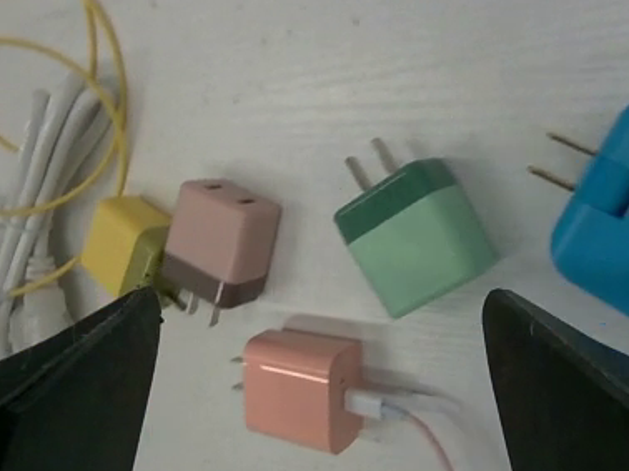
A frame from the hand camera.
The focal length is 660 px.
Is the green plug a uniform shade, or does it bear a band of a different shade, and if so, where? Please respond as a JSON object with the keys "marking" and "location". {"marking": "darker green band", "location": "the end with the prongs"}
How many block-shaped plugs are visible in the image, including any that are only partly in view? Five plugs.
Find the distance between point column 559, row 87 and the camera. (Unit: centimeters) 21.5 cm
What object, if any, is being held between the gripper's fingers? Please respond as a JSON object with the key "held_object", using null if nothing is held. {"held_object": null}
